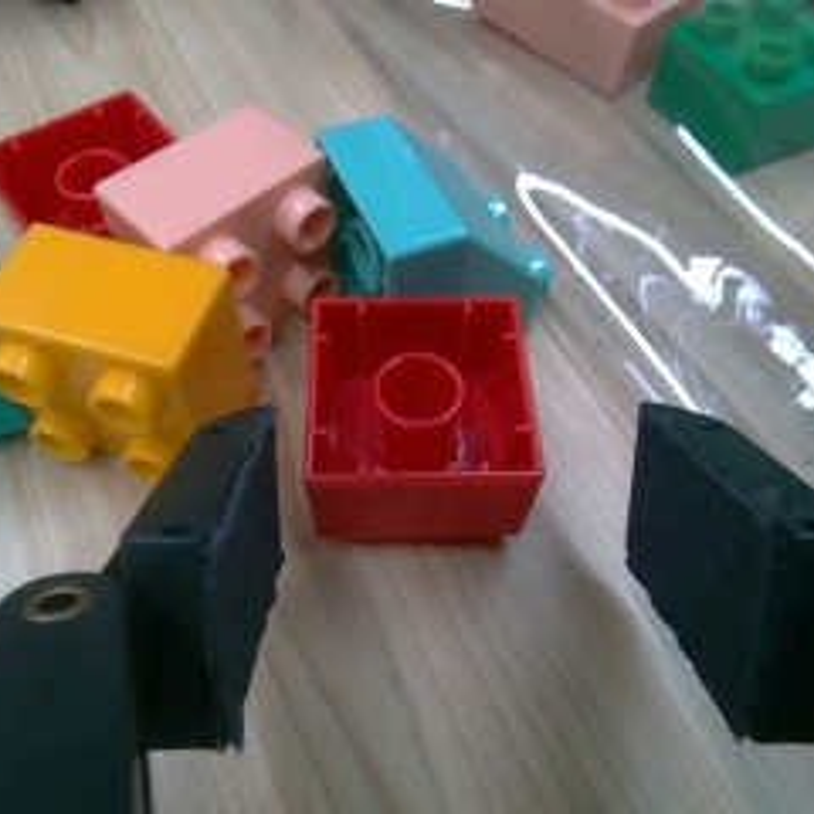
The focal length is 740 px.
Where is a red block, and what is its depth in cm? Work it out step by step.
Location: (422, 446)
Edge pixels: (425, 300), (425, 540)
Span in the image = 540 − 300 = 240 px
Physical span ≈ 3.6 cm
Depth = focal length × physical span ÷ span in the image = 740 × 3.6 ÷ 240 = 11.1 cm
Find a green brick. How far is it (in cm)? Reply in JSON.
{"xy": [771, 83], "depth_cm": 15.1}
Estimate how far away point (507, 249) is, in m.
0.119
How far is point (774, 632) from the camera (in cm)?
6.7
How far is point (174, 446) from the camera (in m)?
0.101
